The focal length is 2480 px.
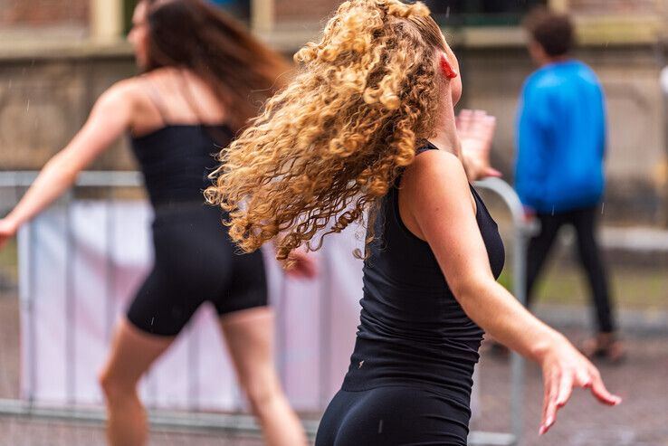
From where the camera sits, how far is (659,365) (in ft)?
50.6

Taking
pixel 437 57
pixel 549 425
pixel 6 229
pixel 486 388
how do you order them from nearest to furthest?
pixel 549 425, pixel 437 57, pixel 6 229, pixel 486 388

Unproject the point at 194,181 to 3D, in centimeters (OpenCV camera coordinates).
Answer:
(-51, -15, 898)

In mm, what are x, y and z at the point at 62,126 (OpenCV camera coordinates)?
(-3123, -1116, 28578)

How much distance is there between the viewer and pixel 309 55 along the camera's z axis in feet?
17.9

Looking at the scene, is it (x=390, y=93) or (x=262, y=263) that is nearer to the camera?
(x=390, y=93)

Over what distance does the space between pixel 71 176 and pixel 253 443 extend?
11.3 ft

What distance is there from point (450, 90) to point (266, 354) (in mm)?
3580

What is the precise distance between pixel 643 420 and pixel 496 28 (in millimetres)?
12533

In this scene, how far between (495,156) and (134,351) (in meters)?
16.1

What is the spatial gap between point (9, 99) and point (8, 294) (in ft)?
29.9

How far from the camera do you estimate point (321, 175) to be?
527 cm

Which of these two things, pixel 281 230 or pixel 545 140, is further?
pixel 545 140

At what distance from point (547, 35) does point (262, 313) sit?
6.67 meters

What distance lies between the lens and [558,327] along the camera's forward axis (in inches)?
715

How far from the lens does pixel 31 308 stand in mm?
12937

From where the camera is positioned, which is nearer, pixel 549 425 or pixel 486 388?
pixel 549 425

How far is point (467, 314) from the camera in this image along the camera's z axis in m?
5.06

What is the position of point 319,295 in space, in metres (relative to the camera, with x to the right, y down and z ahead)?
(-0.07, 0.35, 12.09)

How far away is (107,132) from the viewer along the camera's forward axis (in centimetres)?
891

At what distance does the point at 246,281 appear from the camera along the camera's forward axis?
9070 millimetres

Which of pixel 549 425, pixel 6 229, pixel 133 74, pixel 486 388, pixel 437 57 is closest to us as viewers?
pixel 549 425

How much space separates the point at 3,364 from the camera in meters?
15.7
